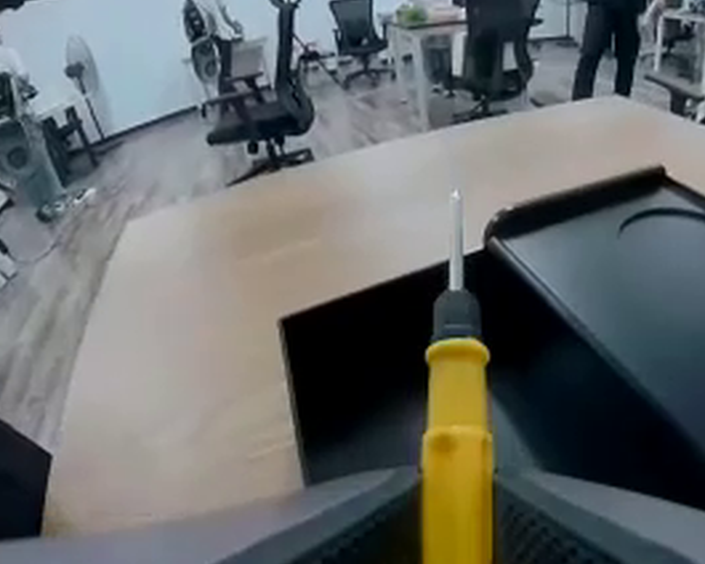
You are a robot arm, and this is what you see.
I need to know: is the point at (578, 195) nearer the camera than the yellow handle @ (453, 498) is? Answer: No.
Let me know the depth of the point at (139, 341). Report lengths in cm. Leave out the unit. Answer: 32.3
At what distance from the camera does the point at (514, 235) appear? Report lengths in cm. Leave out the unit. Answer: 20.0
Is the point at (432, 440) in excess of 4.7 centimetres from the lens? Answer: Yes.
